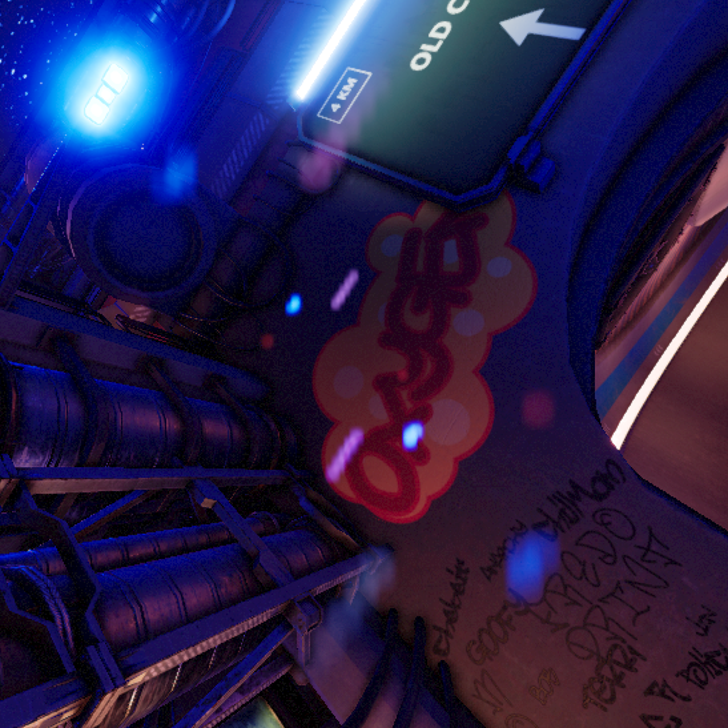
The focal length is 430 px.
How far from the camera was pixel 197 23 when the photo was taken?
26649 mm

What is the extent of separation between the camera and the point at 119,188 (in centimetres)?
717

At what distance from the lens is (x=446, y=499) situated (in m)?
7.90

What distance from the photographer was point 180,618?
13.6 ft

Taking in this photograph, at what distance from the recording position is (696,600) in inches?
247

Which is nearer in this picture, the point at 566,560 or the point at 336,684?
the point at 336,684

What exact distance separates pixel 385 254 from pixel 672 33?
21.6ft

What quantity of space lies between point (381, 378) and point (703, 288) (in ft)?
145

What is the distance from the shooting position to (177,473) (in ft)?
18.8

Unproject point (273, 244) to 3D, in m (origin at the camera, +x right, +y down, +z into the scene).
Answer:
(-2.38, -3.13, 10.99)

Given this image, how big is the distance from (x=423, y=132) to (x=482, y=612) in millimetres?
9336

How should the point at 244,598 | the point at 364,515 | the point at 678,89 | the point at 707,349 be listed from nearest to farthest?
the point at 244,598 < the point at 364,515 < the point at 678,89 < the point at 707,349

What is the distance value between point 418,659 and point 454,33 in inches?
476

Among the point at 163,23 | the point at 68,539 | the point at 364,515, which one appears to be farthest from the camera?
the point at 163,23

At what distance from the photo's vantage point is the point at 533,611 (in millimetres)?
7003

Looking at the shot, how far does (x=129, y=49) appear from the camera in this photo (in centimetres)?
2726

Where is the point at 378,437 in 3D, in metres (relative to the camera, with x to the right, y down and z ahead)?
(0.28, 1.49, 8.69)

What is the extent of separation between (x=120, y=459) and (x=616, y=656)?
7.58m

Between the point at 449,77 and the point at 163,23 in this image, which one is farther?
the point at 163,23

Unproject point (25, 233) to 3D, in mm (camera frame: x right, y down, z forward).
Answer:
(-4087, -1573, 4940)

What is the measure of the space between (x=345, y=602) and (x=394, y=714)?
5.32 ft

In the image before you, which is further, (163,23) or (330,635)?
(163,23)

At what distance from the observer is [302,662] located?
6271mm
